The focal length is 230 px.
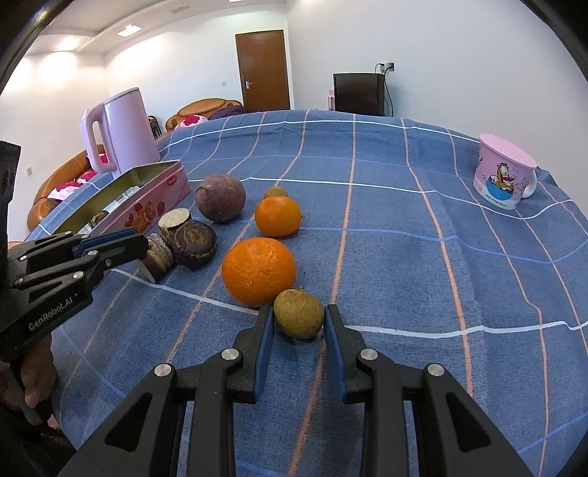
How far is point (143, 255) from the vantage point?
0.460 ft

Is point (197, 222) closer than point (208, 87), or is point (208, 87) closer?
point (197, 222)

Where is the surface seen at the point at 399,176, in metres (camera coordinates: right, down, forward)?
(0.139, -0.102, 0.270)

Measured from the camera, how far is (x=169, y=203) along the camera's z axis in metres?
0.25

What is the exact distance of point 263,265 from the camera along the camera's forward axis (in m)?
0.12

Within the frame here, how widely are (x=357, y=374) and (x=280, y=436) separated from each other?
0.06 metres

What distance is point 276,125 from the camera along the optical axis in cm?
36.9

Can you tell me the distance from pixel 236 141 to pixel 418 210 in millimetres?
350

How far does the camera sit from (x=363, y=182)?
0.847 feet

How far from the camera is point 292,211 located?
0.590 ft

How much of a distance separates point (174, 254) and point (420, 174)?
0.32 meters

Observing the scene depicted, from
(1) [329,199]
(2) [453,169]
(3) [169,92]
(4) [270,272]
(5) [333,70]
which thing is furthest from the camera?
(3) [169,92]

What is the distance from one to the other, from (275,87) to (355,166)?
429.0 centimetres

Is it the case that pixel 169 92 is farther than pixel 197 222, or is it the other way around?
pixel 169 92

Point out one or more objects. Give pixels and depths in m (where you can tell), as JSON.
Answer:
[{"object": "worktop", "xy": [404, 257], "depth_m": 0.160}, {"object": "smooth pink kettle", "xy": [121, 130], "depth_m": 0.327}, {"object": "lidded pink cartoon mug", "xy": [504, 173]}]

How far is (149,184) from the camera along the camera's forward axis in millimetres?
213

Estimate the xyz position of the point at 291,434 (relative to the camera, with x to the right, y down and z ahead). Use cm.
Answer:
(-0.2, 8.8, 8.3)

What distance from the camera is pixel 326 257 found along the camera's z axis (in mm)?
168
